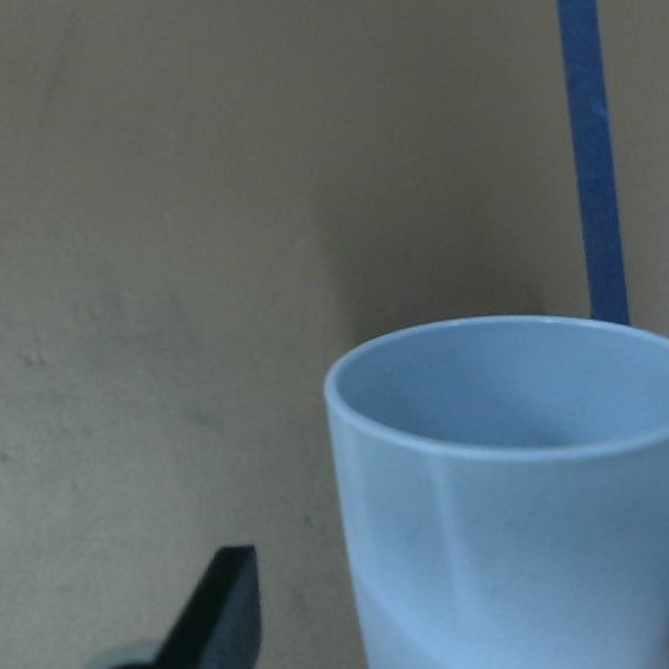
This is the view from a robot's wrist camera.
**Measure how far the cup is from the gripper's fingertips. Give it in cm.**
5.2 cm

